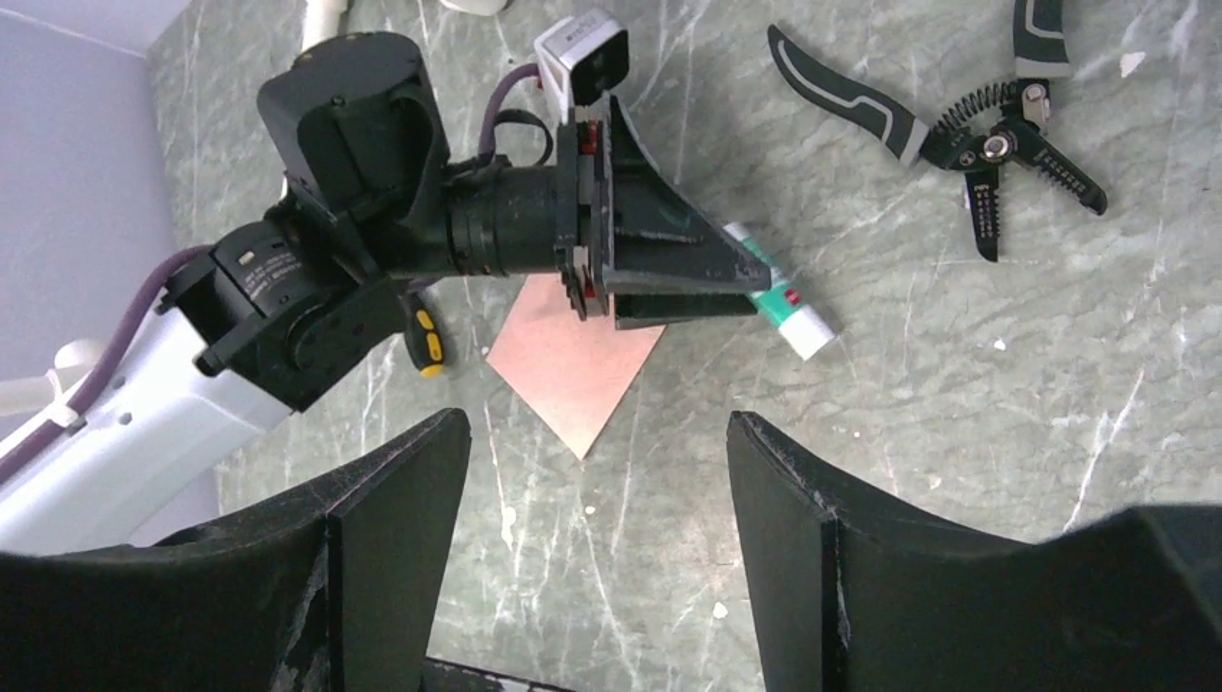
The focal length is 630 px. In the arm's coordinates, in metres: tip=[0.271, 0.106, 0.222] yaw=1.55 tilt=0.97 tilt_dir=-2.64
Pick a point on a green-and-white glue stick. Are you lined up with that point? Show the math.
Green-and-white glue stick: at (778, 302)
Going straight down, the gripper lands at: (856, 353)
Error right in the picture ≈ -0.036 m
Error up in the picture ≈ 0.026 m
Picture right, in the arm's axes = (cos(yaw), sin(yaw)) = (cos(1.55), sin(1.55)) = (0.021, 1.000)
Picture up, in the arm's axes = (-sin(yaw), cos(yaw)) = (-1.000, 0.021)
Move = error right × picture right + error up × picture up = -0.036 × (0.021, 1.000) + 0.026 × (-1.000, 0.021) = (-0.027, -0.035) m
Target = tip + move = (0.271, 0.106) + (-0.027, -0.035) = (0.244, 0.071) m
Length of the move = √((-0.027)² + (-0.035)²) = 0.044 m
Lined up (within 0.02 m)? 0.044 ≥ 0.02, so no
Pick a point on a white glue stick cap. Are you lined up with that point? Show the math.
White glue stick cap: at (803, 330)
Going straight down, the gripper lands at: (856, 353)
Error right in the picture ≈ -0.022 m
Error up in the picture ≈ 0.012 m
Picture right, in the arm's axes = (cos(yaw), sin(yaw)) = (cos(1.55), sin(1.55)) = (0.021, 1.000)
Picture up, in the arm's axes = (-sin(yaw), cos(yaw)) = (-1.000, 0.021)
Move = error right × picture right + error up × picture up = -0.022 × (0.021, 1.000) + 0.012 × (-1.000, 0.021) = (-0.012, -0.022) m
Target = tip + move = (0.271, 0.106) + (-0.012, -0.022) = (0.259, 0.084) m
Length of the move = √((-0.012)² + (-0.022)²) = 0.025 m
Lined up (within 0.02 m)? 0.025 ≥ 0.02, so no
